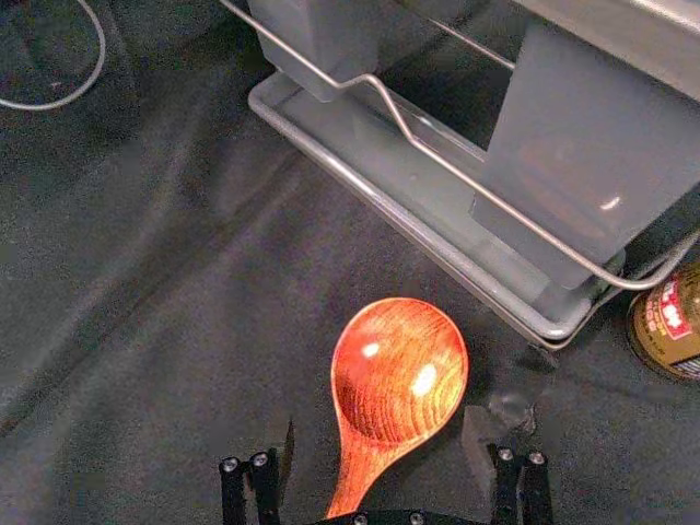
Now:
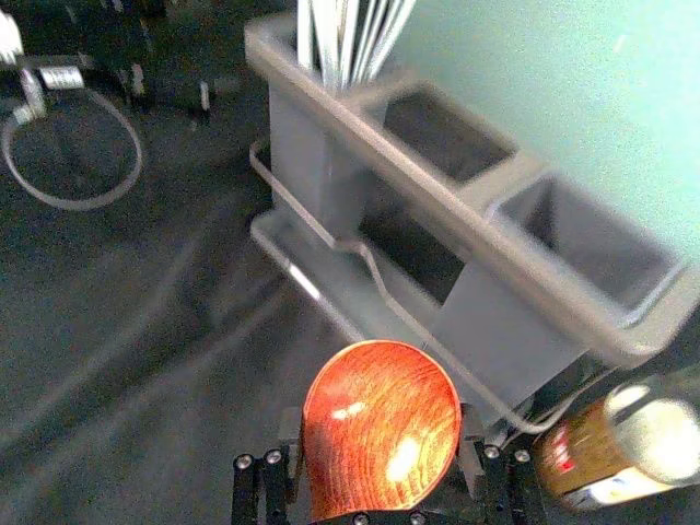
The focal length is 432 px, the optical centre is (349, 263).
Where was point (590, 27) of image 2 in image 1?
out of view
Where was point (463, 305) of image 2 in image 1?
[519, 130]
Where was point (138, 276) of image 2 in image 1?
[134, 178]
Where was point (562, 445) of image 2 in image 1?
[671, 307]
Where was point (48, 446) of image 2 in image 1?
[75, 368]
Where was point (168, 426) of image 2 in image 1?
[191, 334]
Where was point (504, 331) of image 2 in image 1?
[585, 154]
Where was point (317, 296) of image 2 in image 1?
[339, 169]
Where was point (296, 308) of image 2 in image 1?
[316, 187]
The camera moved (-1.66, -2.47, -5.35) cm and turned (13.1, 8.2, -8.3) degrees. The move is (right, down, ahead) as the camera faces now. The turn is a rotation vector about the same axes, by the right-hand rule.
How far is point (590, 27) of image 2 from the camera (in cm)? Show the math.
Match in image 1: out of view, so can't triangulate
Estimated depth ≈ 61.5 cm
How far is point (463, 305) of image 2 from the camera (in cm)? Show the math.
Match in image 1: (519, 130)
Lens distortion: small
With the camera's turn undone = (519, 130) rotated by (-13.1, -8.2, 8.3) degrees = (455, 255)
Shift in y = 255 - 305 = -50 px
Pixels from centre = 255 - 263 = -8 px
Depth = (focal length · move down - pixels from centre · move ahead) / shift = (432 · (-2.47) - (-8) · (-5.35)) / (-50) = (-1067.04 - 42.8) / (-50) = -1109.84 / (-50) = 22.2 cm
